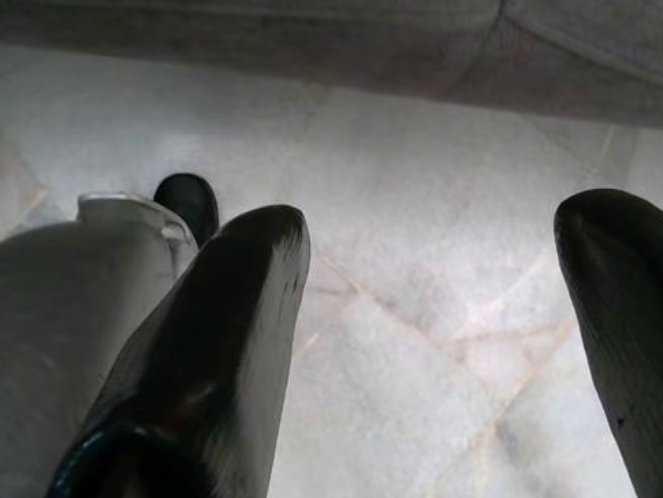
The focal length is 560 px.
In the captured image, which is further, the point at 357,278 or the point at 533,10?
the point at 357,278

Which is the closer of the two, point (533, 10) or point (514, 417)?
point (533, 10)

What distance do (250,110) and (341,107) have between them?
3.92 inches

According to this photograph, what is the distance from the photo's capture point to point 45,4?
0.951ft

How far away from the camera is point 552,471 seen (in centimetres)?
72.9

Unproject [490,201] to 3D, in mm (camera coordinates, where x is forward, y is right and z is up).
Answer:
(658, 192, 58)

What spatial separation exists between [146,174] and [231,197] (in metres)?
0.09

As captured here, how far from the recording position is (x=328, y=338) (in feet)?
2.16

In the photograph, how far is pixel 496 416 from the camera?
705 millimetres

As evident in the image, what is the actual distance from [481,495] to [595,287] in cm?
73.0

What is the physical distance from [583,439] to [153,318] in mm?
791

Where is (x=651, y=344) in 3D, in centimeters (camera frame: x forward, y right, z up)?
(6.7, 4.0, -1.2)

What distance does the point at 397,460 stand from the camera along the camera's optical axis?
2.289 feet

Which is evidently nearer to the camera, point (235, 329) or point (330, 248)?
point (235, 329)

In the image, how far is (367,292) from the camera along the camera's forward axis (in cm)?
65.7

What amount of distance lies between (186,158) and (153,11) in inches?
12.76

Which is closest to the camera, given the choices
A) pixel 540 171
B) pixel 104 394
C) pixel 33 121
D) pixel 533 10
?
pixel 104 394

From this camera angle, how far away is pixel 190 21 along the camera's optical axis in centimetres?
29.9

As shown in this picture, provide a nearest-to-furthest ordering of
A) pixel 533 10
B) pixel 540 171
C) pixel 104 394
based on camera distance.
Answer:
pixel 104 394 < pixel 533 10 < pixel 540 171

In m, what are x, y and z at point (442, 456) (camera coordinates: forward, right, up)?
(0.704, 0.142, -0.265)

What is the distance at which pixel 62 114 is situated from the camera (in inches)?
23.07

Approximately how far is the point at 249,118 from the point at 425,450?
46.1 cm

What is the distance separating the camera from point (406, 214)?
0.65 m
